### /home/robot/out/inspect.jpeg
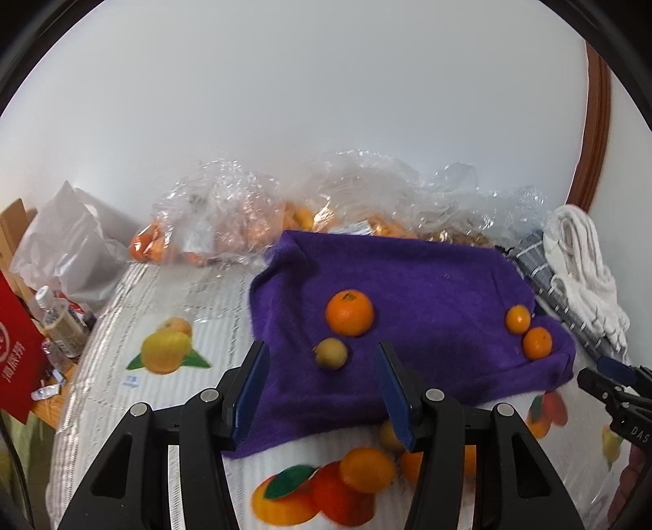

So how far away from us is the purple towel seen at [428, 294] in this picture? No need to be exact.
~28 centimeters
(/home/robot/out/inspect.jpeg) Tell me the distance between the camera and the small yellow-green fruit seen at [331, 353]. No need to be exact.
~19 centimeters
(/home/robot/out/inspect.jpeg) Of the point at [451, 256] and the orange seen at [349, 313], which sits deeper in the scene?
the point at [451, 256]
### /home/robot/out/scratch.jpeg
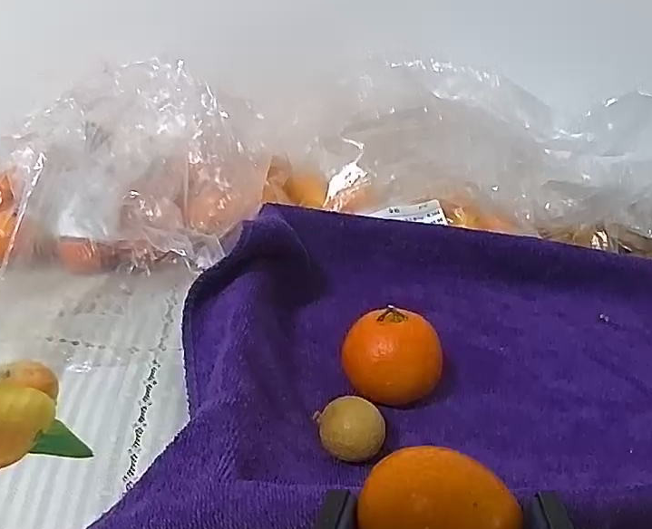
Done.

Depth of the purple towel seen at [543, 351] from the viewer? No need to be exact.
~28 centimeters
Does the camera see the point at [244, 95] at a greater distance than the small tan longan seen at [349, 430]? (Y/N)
Y
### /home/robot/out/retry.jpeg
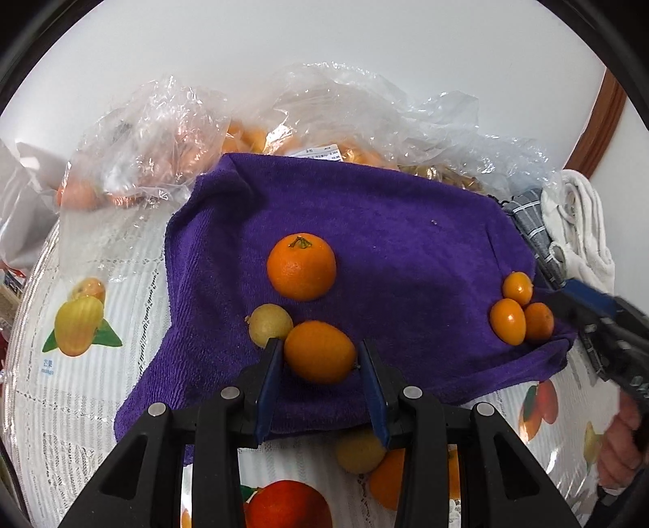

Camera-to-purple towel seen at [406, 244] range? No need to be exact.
~21 centimeters
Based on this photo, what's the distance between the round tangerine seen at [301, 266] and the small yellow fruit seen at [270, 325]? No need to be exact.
~4 centimeters
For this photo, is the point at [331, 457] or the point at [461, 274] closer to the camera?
the point at [331, 457]
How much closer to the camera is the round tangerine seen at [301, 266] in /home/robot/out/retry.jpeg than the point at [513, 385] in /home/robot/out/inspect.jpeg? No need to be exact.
3 centimeters
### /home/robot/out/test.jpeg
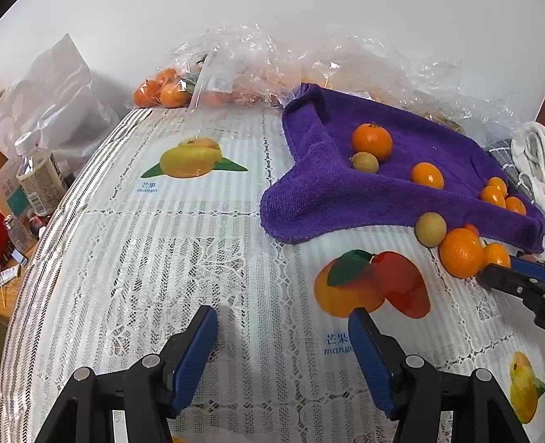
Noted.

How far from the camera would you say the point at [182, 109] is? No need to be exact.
~29 centimeters
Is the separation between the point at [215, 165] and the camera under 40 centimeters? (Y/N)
Y
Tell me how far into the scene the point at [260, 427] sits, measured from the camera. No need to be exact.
~8 centimeters
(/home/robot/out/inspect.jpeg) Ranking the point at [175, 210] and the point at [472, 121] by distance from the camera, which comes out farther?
the point at [472, 121]
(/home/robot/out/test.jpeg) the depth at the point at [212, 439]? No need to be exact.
~8 centimeters
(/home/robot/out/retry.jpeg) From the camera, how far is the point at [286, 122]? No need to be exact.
~21 centimeters
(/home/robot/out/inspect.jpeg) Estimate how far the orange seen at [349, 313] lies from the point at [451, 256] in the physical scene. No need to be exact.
~20 centimeters
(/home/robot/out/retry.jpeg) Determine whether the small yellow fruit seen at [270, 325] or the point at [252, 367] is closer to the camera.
the point at [252, 367]
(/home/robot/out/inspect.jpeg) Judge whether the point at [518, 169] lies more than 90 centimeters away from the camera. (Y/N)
N
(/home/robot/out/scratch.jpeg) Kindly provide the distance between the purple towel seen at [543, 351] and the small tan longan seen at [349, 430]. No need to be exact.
~14 centimeters
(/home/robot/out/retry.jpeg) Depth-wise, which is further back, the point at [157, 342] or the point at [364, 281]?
the point at [364, 281]
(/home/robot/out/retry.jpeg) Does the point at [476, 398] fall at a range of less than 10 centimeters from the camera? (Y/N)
N
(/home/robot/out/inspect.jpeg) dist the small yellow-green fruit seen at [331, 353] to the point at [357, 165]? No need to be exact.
~26 centimeters
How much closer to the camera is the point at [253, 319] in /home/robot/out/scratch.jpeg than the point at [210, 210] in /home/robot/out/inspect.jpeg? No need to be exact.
5 centimeters
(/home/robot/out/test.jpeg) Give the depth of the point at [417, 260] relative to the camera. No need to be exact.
~16 centimeters
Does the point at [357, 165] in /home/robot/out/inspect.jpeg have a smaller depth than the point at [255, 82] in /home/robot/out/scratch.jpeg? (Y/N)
Y
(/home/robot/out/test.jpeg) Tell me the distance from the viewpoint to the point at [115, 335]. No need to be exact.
~10 centimeters
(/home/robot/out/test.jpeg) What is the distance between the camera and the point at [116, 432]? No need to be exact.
~7 centimeters
